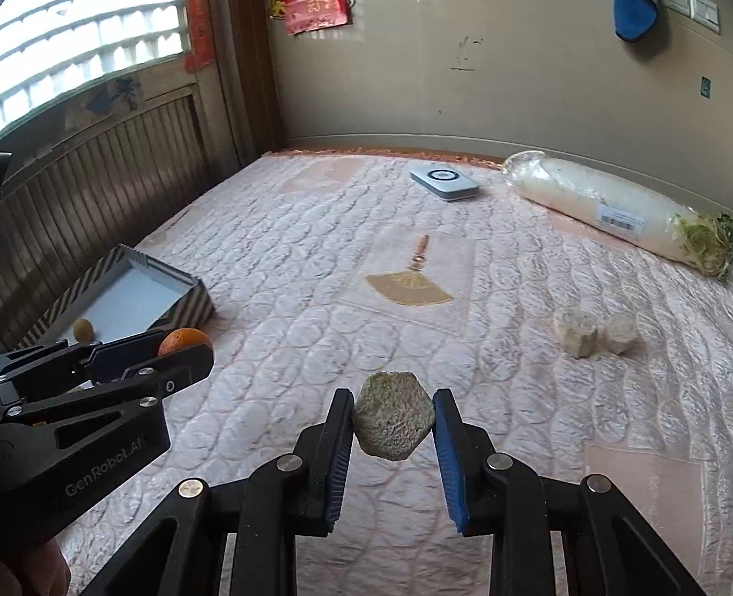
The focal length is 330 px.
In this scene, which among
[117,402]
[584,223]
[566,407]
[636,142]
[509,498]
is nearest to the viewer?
[509,498]

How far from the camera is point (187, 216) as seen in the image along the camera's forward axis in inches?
18.12

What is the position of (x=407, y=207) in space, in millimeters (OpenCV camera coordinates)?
(48, -108, 383)

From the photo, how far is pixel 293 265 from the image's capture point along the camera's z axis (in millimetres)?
314

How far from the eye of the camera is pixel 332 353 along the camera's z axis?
0.229m

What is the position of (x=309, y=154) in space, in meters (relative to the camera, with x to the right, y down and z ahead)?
(-0.113, -0.281, 0.597)

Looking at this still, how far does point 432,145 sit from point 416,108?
9.6cm

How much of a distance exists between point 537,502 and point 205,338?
0.168 metres

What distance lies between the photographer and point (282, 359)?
0.750 feet

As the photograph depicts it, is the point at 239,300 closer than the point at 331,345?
No

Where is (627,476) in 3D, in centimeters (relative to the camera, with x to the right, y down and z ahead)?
(15.2, 10.3, 12.7)

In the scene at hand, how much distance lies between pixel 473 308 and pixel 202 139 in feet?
2.253

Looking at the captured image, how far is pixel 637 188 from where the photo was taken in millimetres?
264

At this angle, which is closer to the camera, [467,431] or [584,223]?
[467,431]

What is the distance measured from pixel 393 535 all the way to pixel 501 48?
767 millimetres

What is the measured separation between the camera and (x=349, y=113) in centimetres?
70.9

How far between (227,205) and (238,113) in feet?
1.252

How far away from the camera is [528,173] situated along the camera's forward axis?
343 millimetres

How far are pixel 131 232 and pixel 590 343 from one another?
706 millimetres

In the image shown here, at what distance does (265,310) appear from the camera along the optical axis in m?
0.269

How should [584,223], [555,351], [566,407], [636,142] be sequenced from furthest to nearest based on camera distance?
[636,142], [584,223], [555,351], [566,407]

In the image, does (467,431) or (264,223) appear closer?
(467,431)

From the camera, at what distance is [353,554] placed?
4.99 inches
